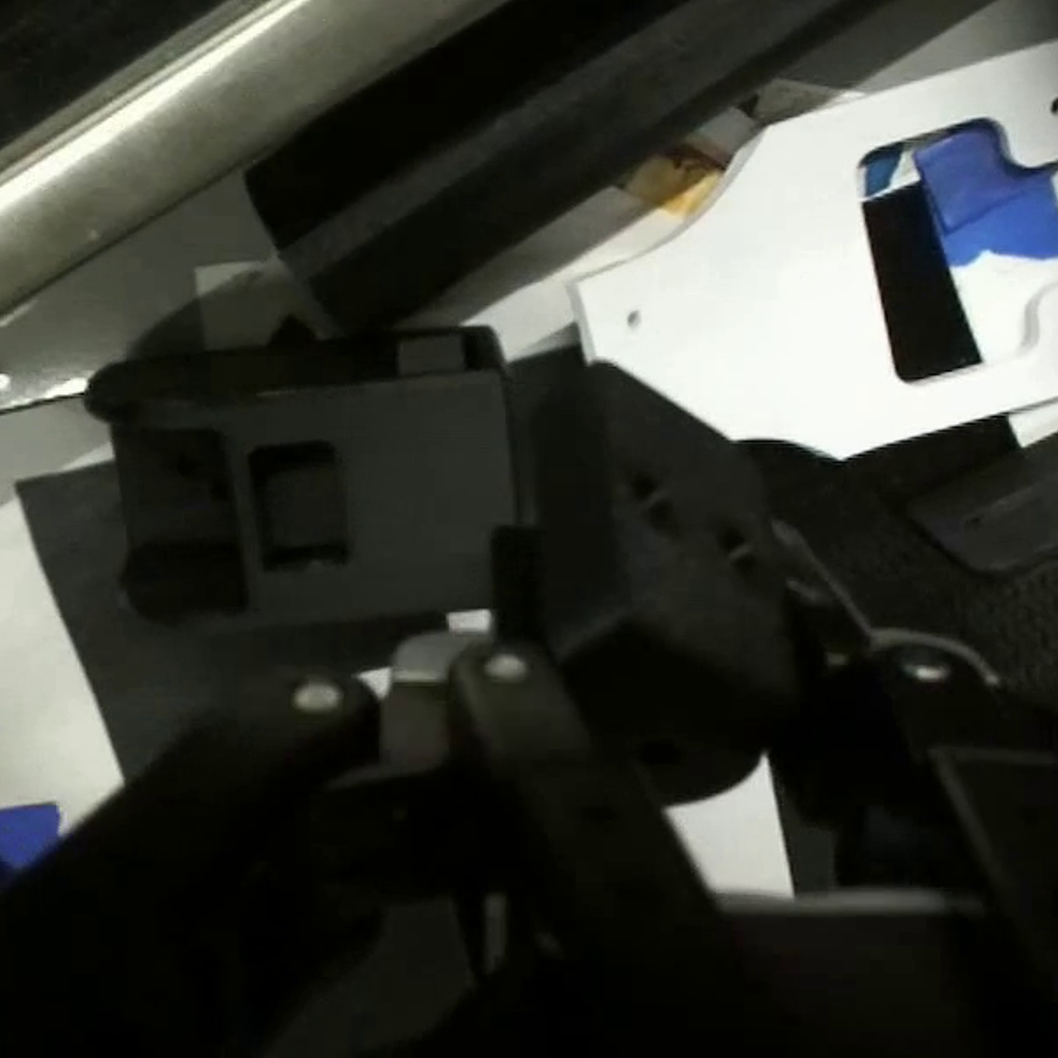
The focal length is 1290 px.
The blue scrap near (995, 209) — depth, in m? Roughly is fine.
0.26 m
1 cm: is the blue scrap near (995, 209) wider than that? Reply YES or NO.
YES
